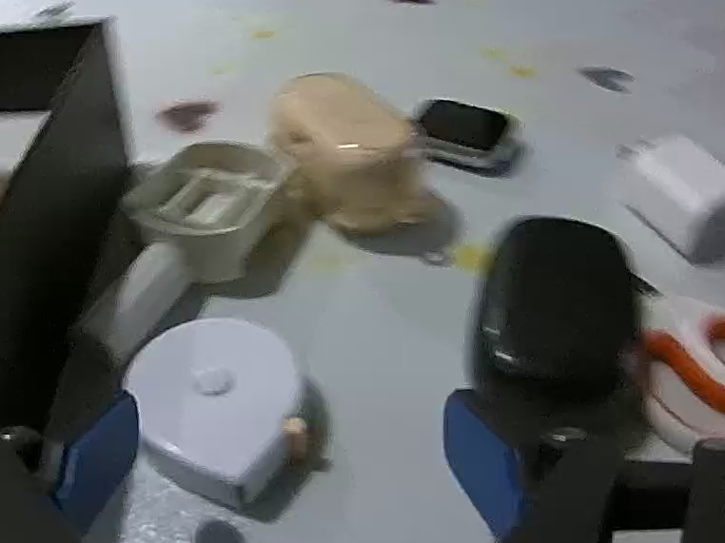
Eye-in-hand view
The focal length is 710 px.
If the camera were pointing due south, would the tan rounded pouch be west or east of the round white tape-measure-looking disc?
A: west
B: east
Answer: A
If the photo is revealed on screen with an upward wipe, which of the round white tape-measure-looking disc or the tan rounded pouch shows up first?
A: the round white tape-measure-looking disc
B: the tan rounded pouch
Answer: A
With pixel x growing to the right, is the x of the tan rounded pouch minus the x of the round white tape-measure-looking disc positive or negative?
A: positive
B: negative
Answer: A
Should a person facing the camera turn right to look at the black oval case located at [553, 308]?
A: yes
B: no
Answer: B
